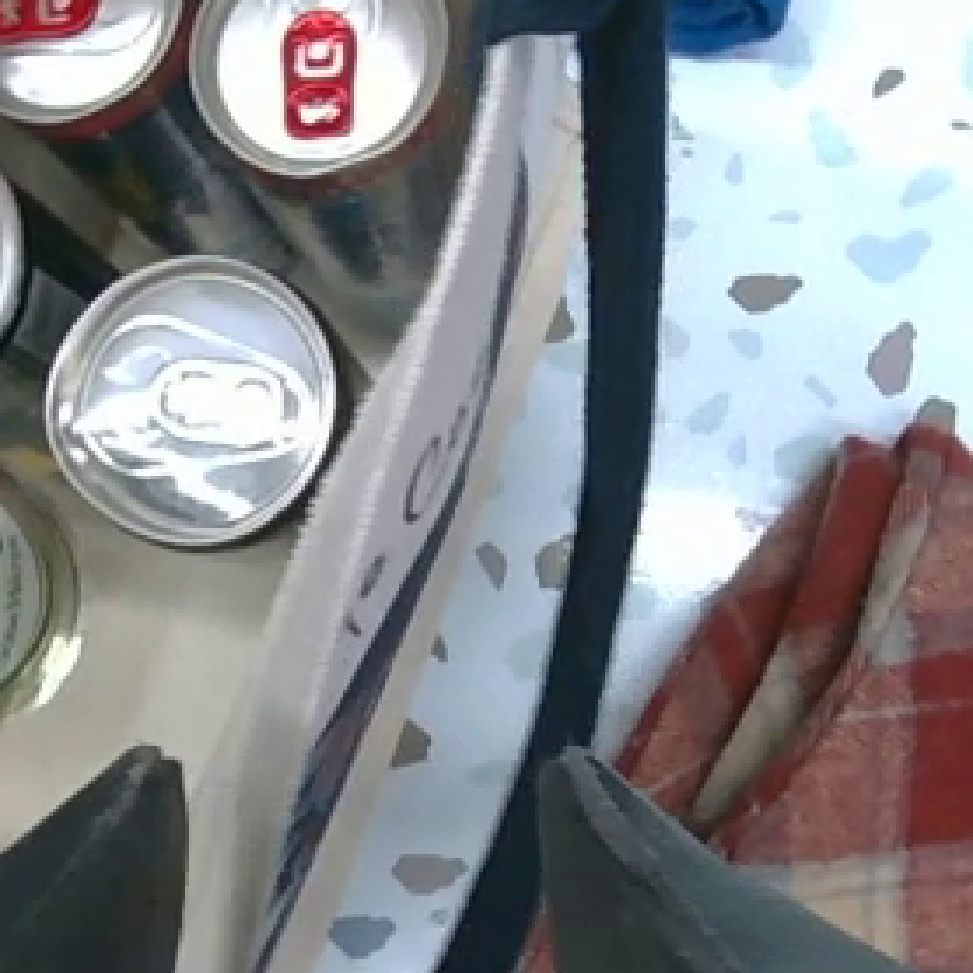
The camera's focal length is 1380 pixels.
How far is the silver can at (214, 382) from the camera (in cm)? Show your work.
Real size ≈ 5.5 cm
Endpoints: (92, 505), (300, 297)
Apparent size = sqrt((300 - 92)^2 + (505 - 297)^2) = 294 px
Depth = focal length * real size / apparent size = 1380 * 5.5 / 294 = 25.8 cm
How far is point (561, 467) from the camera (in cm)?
39.0
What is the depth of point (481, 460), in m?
0.391
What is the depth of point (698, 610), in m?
0.382
